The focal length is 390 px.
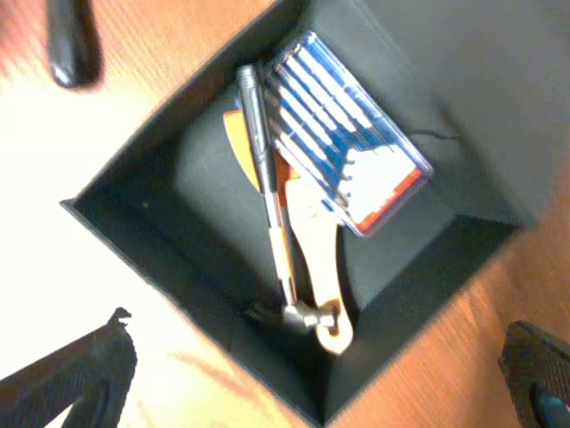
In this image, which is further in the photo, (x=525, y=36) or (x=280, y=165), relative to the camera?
(x=525, y=36)

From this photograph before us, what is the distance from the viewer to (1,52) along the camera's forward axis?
0.255 metres

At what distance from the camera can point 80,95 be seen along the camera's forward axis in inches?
10.37

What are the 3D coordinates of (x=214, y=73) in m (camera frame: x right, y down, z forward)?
(-0.038, -0.078, 0.215)

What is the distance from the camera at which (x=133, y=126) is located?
27.0 cm

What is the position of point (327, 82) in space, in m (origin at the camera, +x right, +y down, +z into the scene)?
(0.029, -0.089, 0.261)

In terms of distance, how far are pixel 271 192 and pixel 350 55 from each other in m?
0.101

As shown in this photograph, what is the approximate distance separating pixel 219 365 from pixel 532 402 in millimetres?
254

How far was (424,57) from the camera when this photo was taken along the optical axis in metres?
0.217

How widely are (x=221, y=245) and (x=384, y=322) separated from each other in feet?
0.421

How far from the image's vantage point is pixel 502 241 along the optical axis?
0.233 metres

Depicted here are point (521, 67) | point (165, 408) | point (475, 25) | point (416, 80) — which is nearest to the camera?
point (416, 80)

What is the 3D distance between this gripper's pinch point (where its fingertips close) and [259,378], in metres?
0.144

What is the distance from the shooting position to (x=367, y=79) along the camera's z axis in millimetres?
249

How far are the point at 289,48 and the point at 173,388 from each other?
25.9 cm

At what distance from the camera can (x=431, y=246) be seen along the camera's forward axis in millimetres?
297

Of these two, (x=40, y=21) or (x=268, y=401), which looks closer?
(x=40, y=21)

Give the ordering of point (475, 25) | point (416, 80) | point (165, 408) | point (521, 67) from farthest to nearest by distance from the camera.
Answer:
point (165, 408)
point (521, 67)
point (475, 25)
point (416, 80)

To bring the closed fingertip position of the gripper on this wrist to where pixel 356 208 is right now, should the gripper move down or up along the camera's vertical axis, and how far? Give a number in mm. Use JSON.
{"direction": "up", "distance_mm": 38}

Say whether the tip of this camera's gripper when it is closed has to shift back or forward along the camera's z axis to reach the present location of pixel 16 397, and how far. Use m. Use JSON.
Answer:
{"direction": "back", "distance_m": 0.030}

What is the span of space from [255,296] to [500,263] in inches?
8.26

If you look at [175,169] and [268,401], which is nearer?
[175,169]

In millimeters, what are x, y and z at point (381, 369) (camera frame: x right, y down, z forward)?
(59, 95, 232)

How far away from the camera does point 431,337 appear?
1.044ft

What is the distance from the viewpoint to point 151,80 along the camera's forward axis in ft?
0.877

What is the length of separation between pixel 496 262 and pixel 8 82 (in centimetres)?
38.4

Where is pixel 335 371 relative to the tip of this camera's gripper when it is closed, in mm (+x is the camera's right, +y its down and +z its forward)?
(28, 75, 172)
